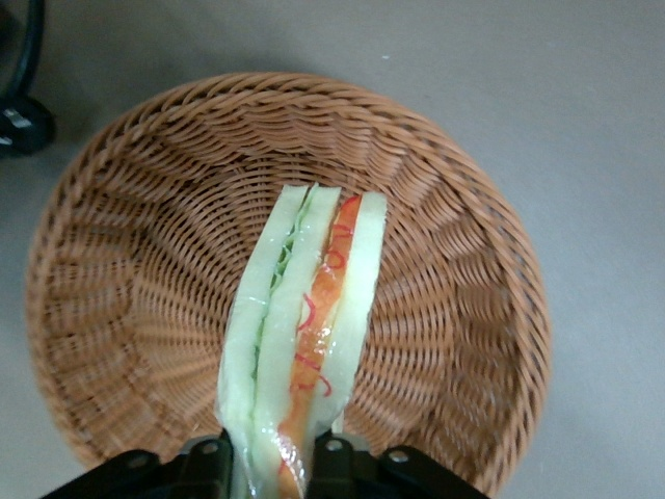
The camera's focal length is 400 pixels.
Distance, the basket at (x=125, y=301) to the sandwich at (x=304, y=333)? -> approx 19.2 cm
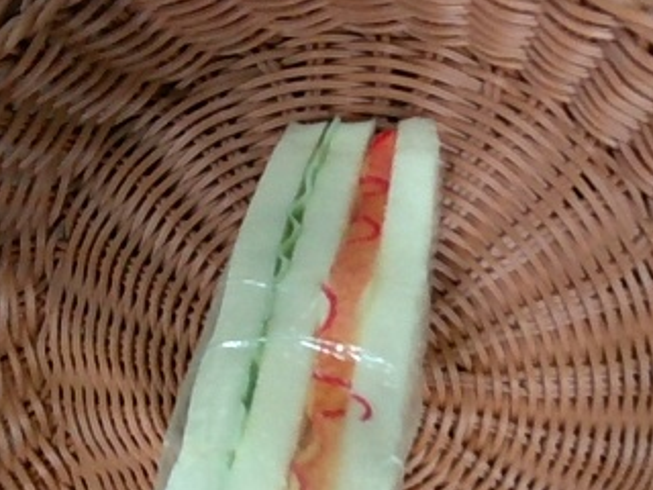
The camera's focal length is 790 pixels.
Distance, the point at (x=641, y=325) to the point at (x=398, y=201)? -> approx 9.0 cm
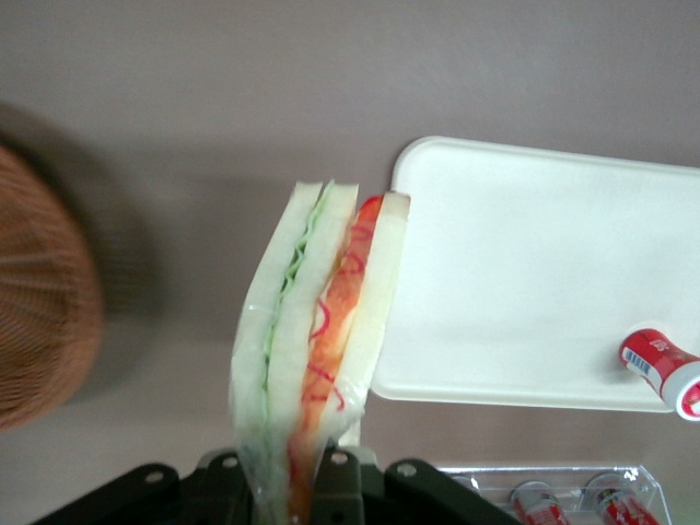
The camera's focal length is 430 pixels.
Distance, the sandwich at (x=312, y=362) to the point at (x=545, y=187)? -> approx 32.9 cm
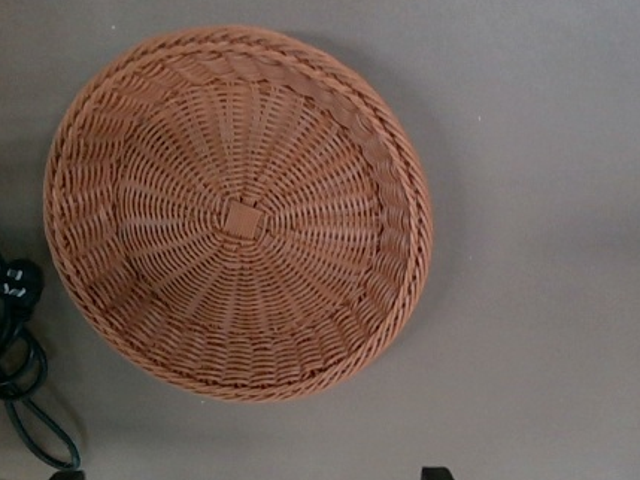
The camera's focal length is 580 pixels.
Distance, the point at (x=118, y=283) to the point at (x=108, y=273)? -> approx 1.2 cm
